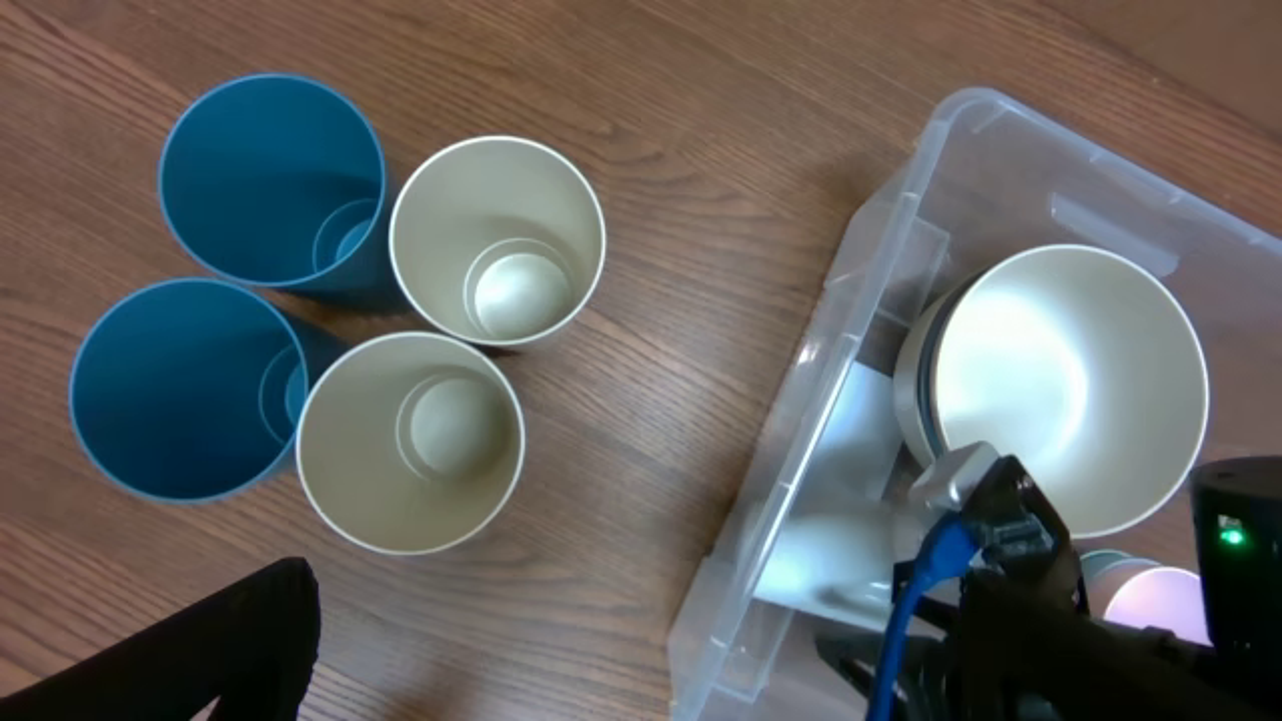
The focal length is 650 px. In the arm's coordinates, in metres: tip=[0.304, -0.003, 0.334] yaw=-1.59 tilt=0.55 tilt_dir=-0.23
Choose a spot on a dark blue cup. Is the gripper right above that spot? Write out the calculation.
Dark blue cup: at (273, 169)
Going straight down, the gripper lands at: (574, 454)
Gap right in the image ≈ -0.159 m
Gap up in the image ≈ 0.149 m
Image right, in the arm's axes = (cos(yaw), sin(yaw)) = (cos(-1.59), sin(-1.59)) = (-0.019, -1.000)
Image up, in the arm's axes = (-sin(yaw), cos(yaw)) = (1.000, -0.019)
Move = gap right × image right + gap up × image up = -0.159 × (-0.019, -1.000) + 0.149 × (1.000, -0.019) = (0.152, 0.156) m
New position = tip + move = (0.304, -0.003) + (0.152, 0.156) = (0.456, 0.153) m
Length of the move = √(0.152² + 0.156²) = 0.218 m
Lined up (within 0.02 m)? 0.218 ≥ 0.02, so no
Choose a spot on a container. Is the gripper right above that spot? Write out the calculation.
Container: at (1008, 187)
Going straight down, the gripper lands at: (574, 454)
Gap right in the image ≈ 0.255 m
Gap up in the image ≈ 0.167 m
Image right, in the arm's axes = (cos(yaw), sin(yaw)) = (cos(-1.59), sin(-1.59)) = (-0.019, -1.000)
Image up, in the arm's axes = (-sin(yaw), cos(yaw)) = (1.000, -0.019)
Move = gap right × image right + gap up × image up = 0.255 × (-0.019, -1.000) + 0.167 × (1.000, -0.019) = (0.162, -0.258) m
New position = tip + move = (0.304, -0.003) + (0.162, -0.258) = (0.466, -0.261) m
Length of the move = √(0.162² + (-0.258)²) = 0.305 m
Lined up (within 0.02 m)? 0.305 ≥ 0.02, so no
